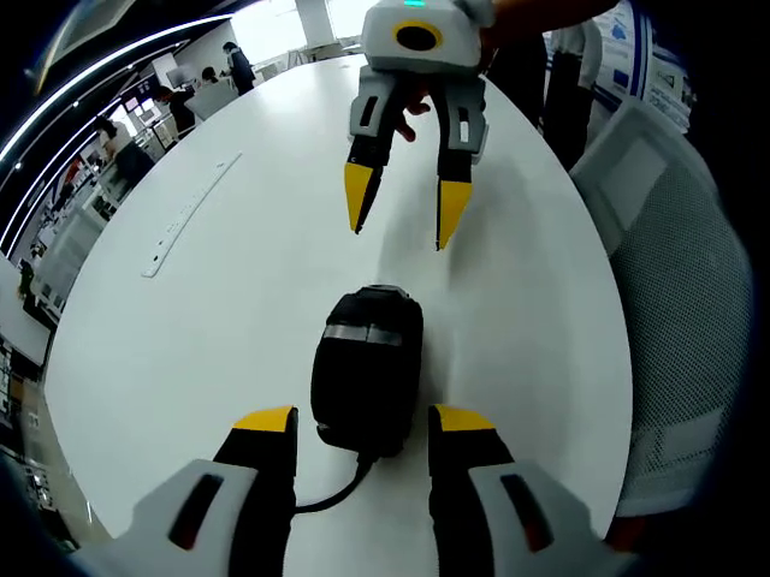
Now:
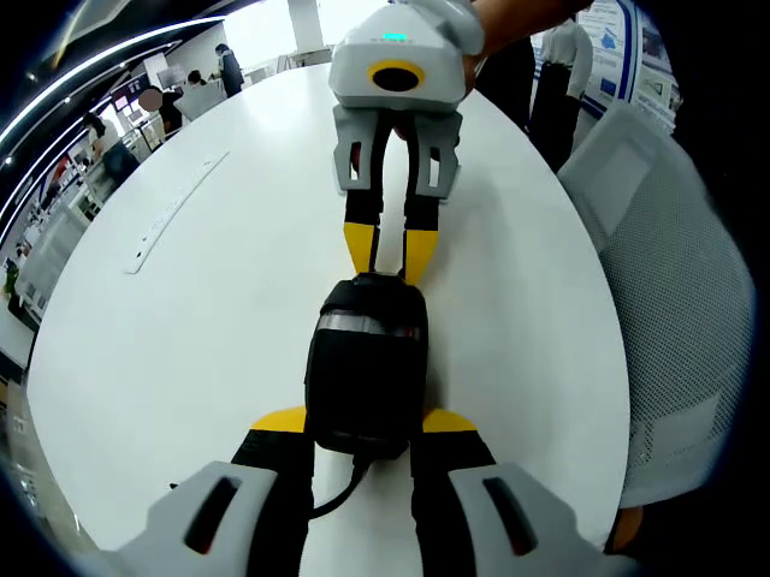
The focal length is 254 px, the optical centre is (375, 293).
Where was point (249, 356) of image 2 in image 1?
[267, 357]
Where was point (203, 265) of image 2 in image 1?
[220, 267]
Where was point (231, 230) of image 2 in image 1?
[247, 232]
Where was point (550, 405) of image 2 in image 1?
[559, 408]
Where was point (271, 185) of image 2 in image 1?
[285, 186]
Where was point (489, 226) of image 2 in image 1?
[503, 224]
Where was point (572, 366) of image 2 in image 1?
[583, 368]
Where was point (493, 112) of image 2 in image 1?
[507, 104]
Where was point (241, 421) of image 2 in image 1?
hidden
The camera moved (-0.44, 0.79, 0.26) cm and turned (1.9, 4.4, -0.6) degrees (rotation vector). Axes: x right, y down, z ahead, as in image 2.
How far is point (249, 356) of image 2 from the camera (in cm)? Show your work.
Same point in image 1: (267, 357)
Lens distortion: too large to triangulate
Depth: about 16.9 cm
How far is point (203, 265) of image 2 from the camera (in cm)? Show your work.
Same point in image 1: (220, 267)
Lens distortion: too large to triangulate
Depth: about 22.2 cm
